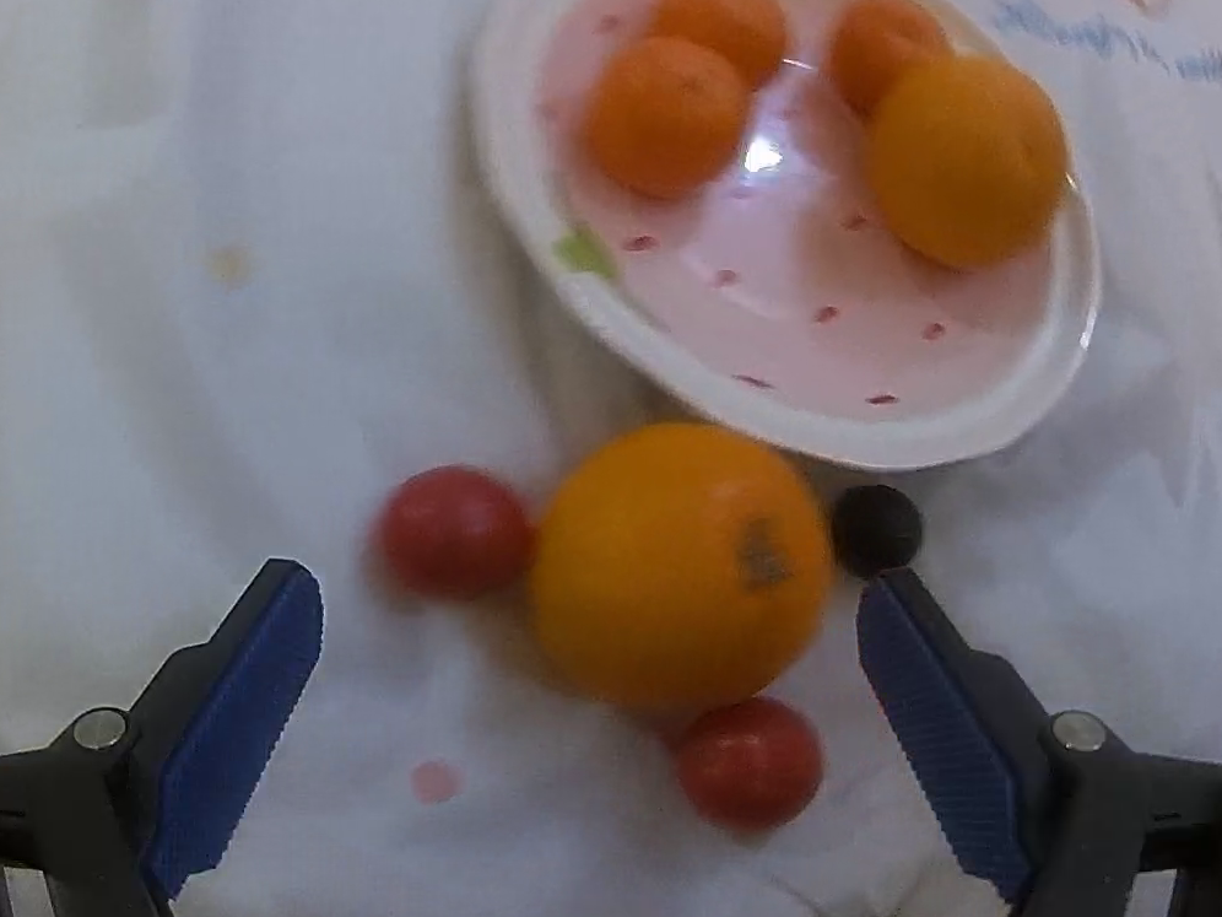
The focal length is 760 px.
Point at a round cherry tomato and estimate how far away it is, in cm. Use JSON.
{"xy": [458, 532], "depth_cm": 14.8}
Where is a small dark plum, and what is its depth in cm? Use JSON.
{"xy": [879, 526], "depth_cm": 17.7}
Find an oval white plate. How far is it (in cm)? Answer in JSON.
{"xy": [830, 394], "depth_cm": 18.9}
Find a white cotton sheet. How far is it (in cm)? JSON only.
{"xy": [192, 198], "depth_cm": 16.1}
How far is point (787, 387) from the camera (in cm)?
18.5
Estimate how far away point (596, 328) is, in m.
0.163
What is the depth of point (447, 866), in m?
0.136
